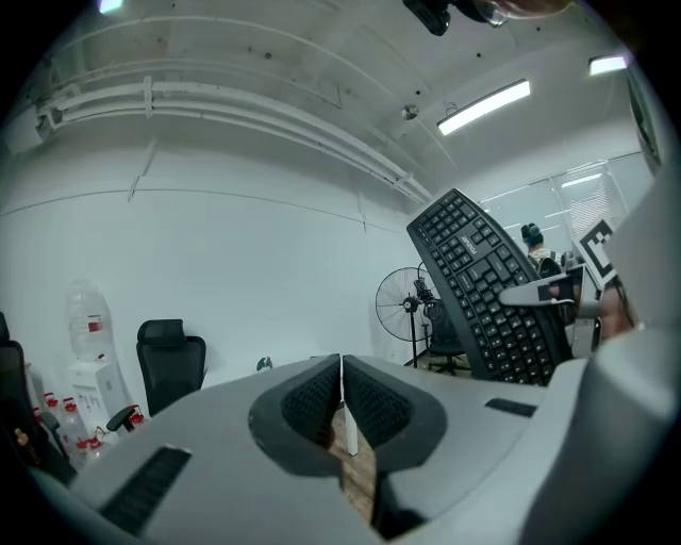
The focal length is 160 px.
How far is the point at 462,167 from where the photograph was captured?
1.872 m

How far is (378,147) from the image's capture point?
76.39 inches

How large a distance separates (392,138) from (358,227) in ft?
5.309

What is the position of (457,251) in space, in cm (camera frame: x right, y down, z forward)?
(21.7, -4.0, 25.7)

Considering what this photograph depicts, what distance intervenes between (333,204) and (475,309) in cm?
174.4

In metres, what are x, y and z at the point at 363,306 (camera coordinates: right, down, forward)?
(0.258, 0.358, 1.710)

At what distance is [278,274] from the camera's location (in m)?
1.243

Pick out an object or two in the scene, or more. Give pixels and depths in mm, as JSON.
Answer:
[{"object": "keyboard", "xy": [485, 286], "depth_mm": 208}]

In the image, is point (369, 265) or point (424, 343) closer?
point (369, 265)

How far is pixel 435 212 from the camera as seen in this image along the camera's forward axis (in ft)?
0.992

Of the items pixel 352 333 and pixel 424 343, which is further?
pixel 424 343

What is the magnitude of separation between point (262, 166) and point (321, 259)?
108.4 cm

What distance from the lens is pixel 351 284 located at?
1.665 metres

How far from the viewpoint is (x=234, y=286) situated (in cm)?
103.5

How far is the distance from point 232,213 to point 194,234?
0.334m

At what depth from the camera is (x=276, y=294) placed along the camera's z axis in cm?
120.8

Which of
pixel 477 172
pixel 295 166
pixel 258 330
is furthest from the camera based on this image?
pixel 477 172

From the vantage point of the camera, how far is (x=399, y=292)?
163.5cm
